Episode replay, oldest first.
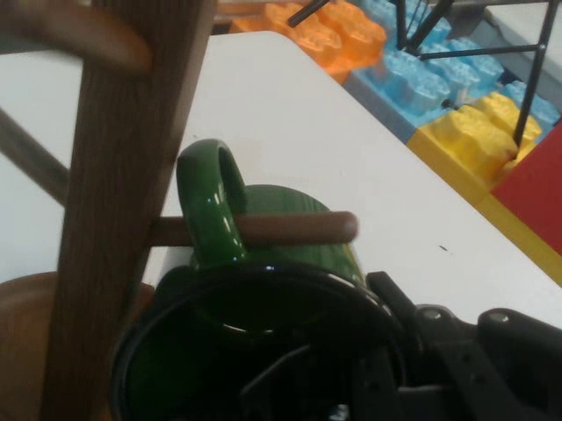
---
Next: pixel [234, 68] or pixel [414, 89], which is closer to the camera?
pixel [234, 68]
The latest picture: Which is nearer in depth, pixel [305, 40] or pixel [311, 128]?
pixel [311, 128]
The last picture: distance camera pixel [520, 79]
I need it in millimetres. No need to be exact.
~1218 mm
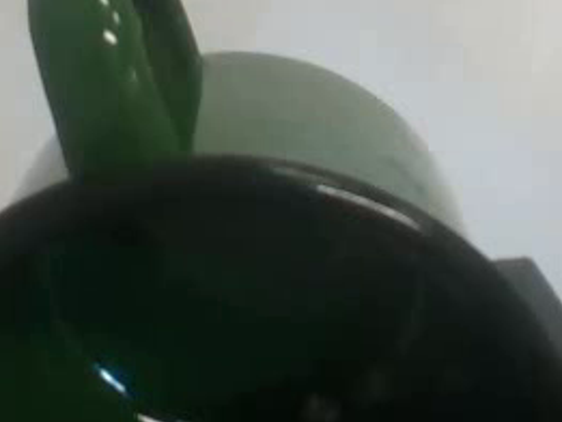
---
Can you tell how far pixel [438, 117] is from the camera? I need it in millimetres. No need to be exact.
~415 mm
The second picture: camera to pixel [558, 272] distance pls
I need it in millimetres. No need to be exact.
~418 mm
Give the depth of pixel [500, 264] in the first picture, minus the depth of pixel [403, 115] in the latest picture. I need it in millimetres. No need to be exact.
116 mm
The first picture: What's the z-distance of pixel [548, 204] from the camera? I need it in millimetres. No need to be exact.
~772 mm
